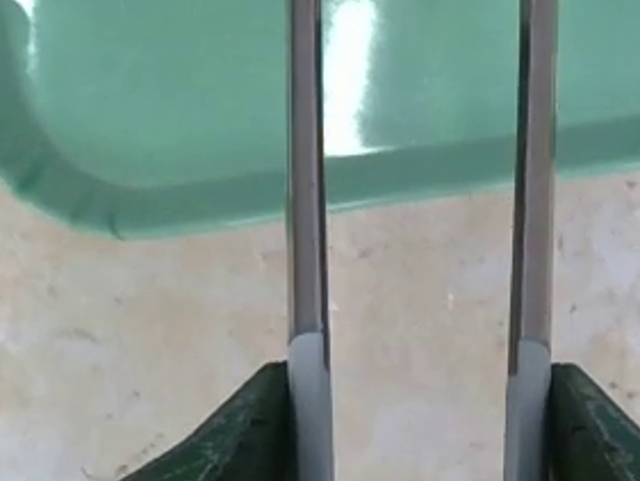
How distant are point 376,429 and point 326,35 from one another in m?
0.112

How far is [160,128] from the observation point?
0.274 m

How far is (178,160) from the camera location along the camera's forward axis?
274mm

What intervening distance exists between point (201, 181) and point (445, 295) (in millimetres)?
73

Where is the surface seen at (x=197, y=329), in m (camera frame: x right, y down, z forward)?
(-0.034, 0.025, 0.288)

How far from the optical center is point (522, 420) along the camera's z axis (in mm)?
125

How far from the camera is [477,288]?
0.886ft

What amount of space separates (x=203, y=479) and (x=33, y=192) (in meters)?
0.186

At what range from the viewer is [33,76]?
27.7 cm

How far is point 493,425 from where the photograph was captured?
277 millimetres

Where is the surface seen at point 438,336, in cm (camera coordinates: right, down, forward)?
(3.4, 2.7, 27.5)

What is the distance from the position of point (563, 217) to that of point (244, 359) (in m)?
0.099

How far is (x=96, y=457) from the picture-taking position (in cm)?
30.2

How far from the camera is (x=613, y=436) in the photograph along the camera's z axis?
105 millimetres

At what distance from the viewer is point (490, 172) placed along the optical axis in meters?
0.250

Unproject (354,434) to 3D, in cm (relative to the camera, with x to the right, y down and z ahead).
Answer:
(1.1, 5.6, 28.5)
